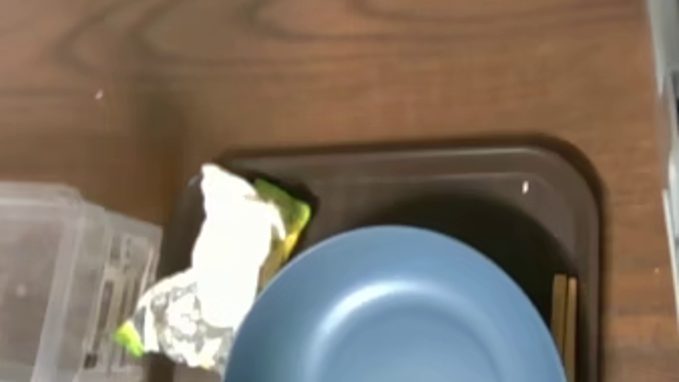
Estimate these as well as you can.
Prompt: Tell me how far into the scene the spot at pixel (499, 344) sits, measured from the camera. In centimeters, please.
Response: About 35.4 centimeters

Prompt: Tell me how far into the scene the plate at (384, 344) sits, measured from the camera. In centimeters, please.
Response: About 39.2 centimeters

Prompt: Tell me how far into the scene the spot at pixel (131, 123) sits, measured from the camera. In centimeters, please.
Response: About 54.4 centimeters

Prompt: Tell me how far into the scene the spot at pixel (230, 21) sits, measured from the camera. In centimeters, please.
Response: About 52.0 centimeters

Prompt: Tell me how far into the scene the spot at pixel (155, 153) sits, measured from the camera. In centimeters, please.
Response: About 52.4 centimeters

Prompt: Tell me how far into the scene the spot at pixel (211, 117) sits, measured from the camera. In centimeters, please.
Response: About 50.6 centimeters

